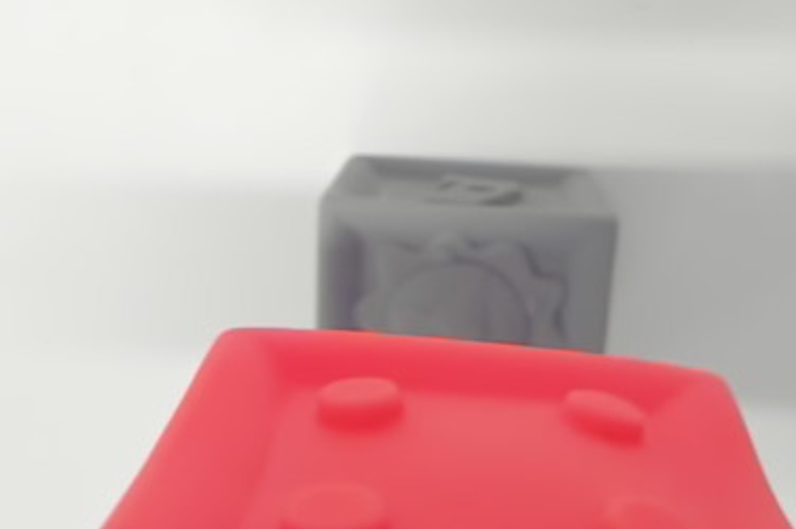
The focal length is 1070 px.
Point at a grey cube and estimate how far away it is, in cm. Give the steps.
Location: (468, 250)
Edges: (319, 236), (611, 262)
Apparent size = √((611 - 319)² + (262 - 236)²) = 293 px
Real size ≈ 5.3 cm
Distance from the camera = focal length · real size / apparent size = 1070 · 5.3 / 293 = 19.4 cm
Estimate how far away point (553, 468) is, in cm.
8.7
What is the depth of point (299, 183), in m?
0.239
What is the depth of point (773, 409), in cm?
25.5
